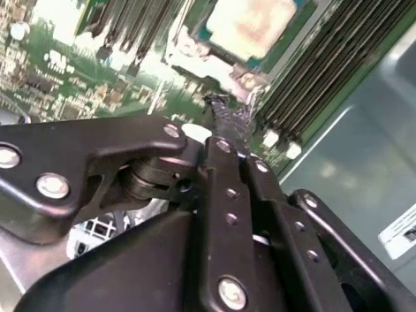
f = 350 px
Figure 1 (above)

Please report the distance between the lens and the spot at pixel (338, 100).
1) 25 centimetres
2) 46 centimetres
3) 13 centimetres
1) 25 centimetres
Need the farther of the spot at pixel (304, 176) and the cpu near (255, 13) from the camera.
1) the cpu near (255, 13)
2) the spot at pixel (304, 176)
2) the spot at pixel (304, 176)
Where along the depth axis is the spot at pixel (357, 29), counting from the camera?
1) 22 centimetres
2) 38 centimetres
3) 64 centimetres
1) 22 centimetres
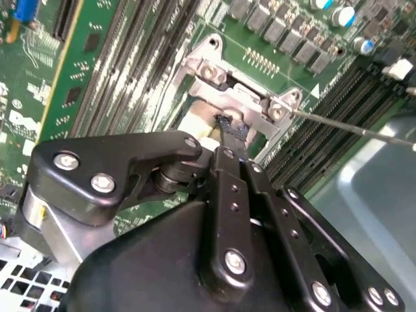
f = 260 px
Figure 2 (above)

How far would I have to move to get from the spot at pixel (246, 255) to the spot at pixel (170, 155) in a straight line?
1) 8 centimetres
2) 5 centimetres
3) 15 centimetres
2) 5 centimetres
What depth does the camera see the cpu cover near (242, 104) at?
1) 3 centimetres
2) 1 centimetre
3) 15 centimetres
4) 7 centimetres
3) 15 centimetres
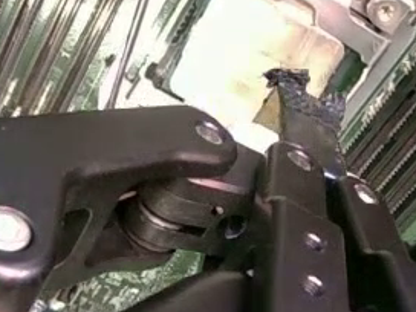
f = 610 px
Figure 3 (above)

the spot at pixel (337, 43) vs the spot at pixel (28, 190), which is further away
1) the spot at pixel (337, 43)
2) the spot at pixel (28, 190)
1) the spot at pixel (337, 43)
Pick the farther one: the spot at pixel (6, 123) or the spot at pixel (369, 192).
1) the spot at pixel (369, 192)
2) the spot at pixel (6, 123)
1) the spot at pixel (369, 192)
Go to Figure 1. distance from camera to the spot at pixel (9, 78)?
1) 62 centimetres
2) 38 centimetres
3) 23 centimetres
3) 23 centimetres
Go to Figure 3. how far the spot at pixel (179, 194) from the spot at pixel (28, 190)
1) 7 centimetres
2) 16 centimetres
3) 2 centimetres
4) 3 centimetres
4) 3 centimetres
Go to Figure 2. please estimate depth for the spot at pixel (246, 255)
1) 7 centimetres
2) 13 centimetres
1) 7 centimetres
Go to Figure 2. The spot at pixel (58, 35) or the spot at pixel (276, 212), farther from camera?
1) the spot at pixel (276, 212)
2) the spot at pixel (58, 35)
2) the spot at pixel (58, 35)
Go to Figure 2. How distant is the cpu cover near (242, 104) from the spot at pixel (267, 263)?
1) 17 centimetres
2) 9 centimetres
2) 9 centimetres
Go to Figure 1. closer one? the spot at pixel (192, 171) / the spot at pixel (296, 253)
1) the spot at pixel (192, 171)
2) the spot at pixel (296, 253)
2) the spot at pixel (296, 253)
